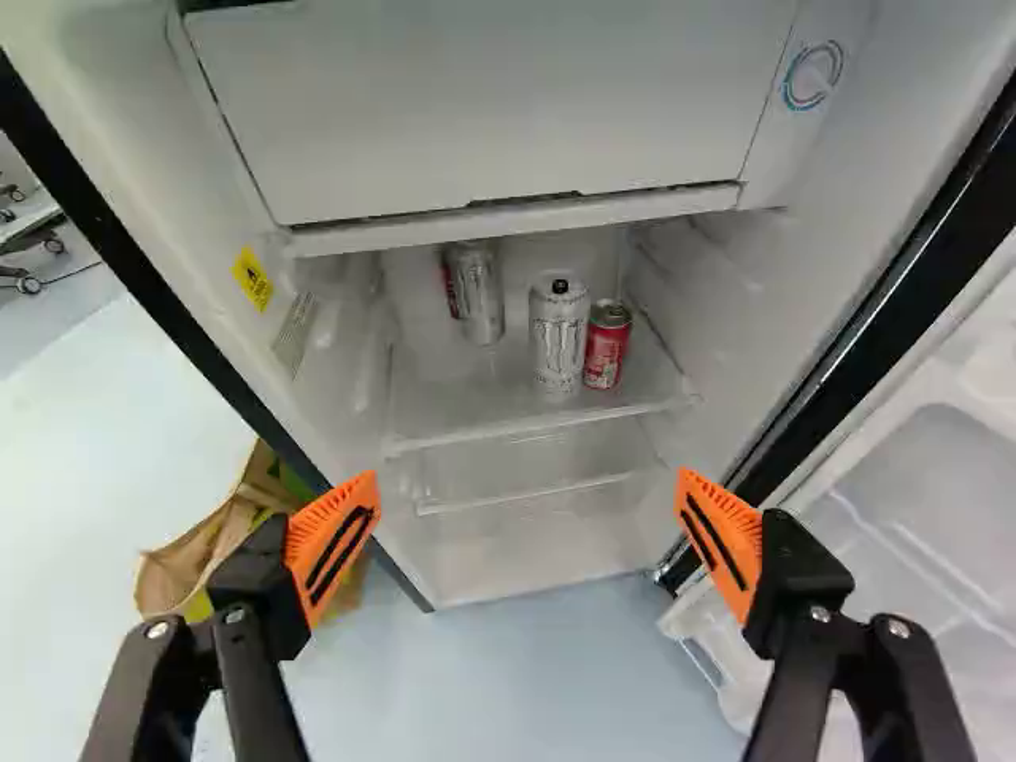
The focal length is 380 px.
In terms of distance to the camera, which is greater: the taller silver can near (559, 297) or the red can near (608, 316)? The red can.
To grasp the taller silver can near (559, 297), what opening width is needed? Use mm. 58 millimeters.
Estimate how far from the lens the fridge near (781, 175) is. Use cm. 28.6 centimeters.
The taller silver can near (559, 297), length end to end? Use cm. 14.0 centimeters.
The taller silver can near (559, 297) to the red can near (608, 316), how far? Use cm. 8.7 centimeters.
